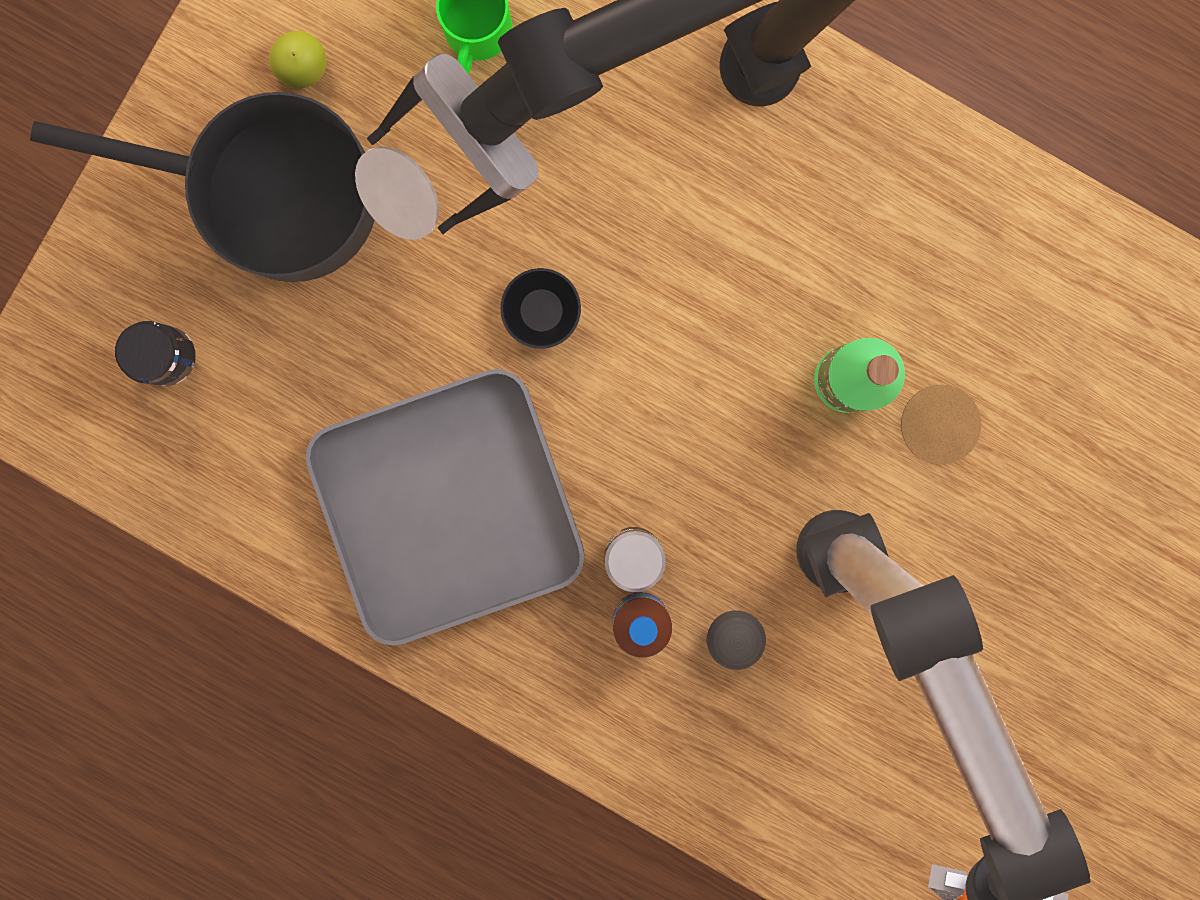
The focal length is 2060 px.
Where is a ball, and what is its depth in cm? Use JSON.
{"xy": [736, 640], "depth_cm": 227.9}
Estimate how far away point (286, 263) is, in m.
2.341
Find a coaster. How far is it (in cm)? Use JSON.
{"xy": [397, 193], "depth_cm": 206.1}
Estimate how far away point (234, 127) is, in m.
2.307
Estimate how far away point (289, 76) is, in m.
2.293
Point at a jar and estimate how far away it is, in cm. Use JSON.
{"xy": [155, 353], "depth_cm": 222.6}
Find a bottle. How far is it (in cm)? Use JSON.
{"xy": [860, 376], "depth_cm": 210.7}
